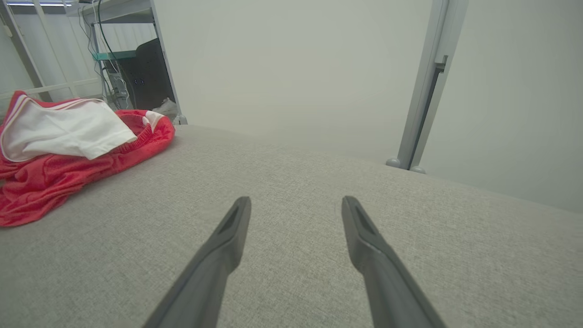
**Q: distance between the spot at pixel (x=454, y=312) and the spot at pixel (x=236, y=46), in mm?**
857 mm

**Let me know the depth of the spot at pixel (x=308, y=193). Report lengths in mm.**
256 mm

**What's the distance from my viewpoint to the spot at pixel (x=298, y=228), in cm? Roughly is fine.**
21 cm

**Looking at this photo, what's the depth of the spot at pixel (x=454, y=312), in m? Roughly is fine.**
0.14 m

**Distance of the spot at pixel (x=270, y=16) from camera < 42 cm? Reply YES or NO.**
NO

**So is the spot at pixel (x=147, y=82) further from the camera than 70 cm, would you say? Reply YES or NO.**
YES

